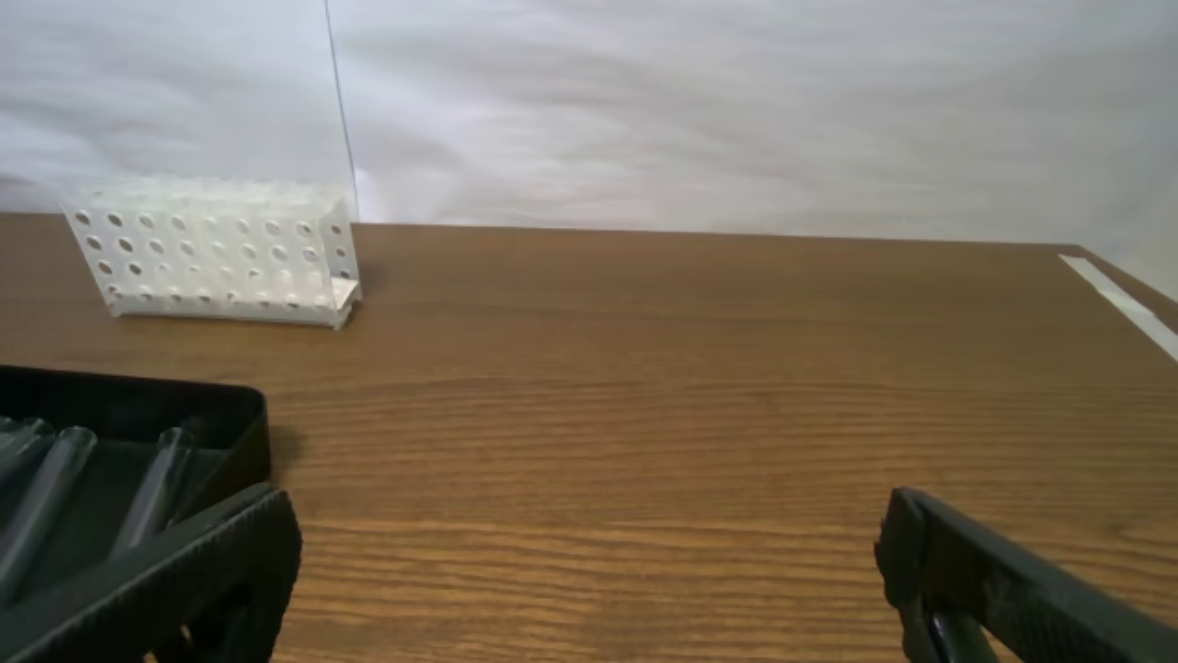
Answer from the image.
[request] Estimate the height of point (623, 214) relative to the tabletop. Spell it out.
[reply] two centimetres
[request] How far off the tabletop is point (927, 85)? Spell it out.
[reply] sixteen centimetres
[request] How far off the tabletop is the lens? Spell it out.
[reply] twenty-five centimetres
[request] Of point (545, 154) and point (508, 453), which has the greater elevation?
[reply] point (545, 154)
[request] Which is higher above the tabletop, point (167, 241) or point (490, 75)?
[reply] point (490, 75)
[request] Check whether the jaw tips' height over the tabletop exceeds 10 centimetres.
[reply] yes
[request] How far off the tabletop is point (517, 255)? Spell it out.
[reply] zero centimetres
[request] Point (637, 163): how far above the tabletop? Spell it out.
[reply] seven centimetres
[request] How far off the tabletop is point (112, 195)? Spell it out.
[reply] nine centimetres
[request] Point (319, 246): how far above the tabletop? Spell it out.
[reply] six centimetres
